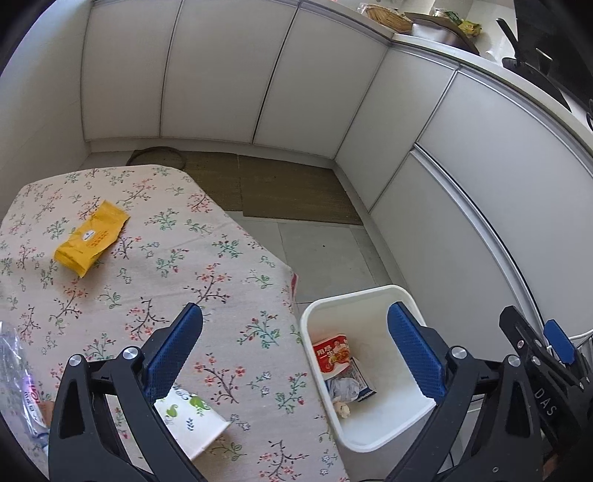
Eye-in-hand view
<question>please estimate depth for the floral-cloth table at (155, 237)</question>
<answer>10.8in.</answer>
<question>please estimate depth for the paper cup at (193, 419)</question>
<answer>5.4in.</answer>
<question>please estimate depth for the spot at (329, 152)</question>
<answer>40.0in.</answer>
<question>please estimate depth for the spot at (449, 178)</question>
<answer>19.3in.</answer>
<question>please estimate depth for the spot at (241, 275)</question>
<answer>11.5in.</answer>
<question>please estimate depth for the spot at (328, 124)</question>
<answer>35.1in.</answer>
